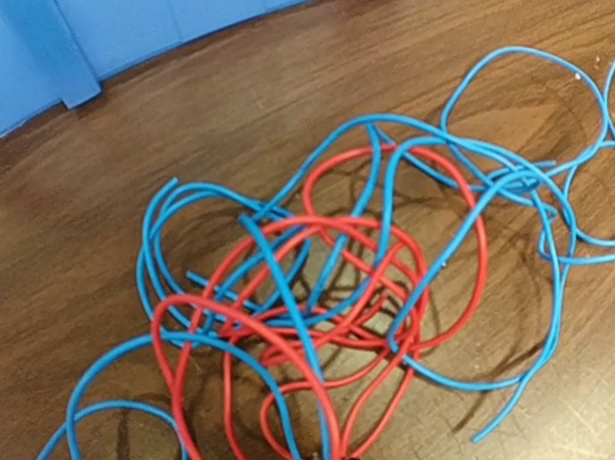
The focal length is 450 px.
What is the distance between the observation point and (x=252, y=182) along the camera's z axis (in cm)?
15.1

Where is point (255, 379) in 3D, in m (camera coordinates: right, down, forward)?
(-0.016, 0.044, 0.127)

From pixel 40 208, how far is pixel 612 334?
0.212 m

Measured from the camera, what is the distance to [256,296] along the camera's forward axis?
0.440ft

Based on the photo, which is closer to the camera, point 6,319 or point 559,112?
point 6,319

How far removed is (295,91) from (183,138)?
0.046 meters

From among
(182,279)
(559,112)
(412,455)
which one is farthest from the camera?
(559,112)

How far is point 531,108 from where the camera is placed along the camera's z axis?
162 millimetres

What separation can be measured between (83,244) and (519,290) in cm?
14.9

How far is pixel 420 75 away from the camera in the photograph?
0.552 feet

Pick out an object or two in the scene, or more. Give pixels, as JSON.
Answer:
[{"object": "cables", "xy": [344, 271]}]

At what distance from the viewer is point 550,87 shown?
167 millimetres

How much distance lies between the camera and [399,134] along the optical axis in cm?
15.7

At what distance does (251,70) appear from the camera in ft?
0.559

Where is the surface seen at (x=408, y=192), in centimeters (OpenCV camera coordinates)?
(3.4, -1.3, 14.9)

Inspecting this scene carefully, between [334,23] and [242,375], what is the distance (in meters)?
0.145

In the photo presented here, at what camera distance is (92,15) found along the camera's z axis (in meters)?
0.139

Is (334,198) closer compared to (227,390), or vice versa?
(227,390)
